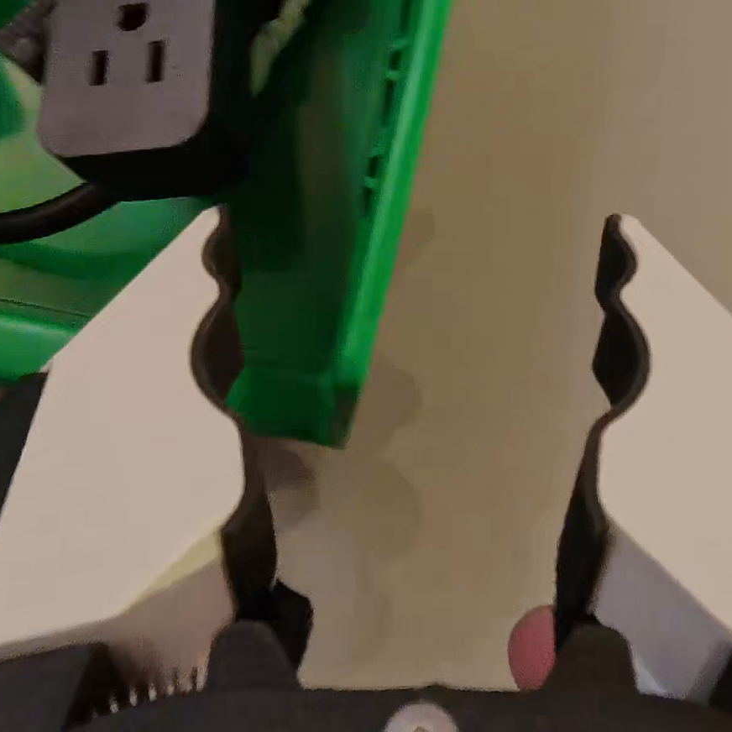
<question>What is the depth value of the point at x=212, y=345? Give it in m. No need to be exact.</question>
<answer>The point at x=212, y=345 sits about 0.10 m away.</answer>
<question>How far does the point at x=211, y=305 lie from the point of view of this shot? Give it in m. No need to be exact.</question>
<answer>Roughly 0.10 m from the viewpoint.</answer>
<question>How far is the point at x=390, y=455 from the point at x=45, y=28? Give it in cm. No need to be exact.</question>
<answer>Estimated: 15 cm.</answer>
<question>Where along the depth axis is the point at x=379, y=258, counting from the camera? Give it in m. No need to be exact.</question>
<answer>Depth: 0.12 m.</answer>
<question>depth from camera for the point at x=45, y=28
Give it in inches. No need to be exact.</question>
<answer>Approximately 7 in.</answer>
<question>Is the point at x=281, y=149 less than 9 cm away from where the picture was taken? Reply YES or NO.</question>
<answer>NO</answer>
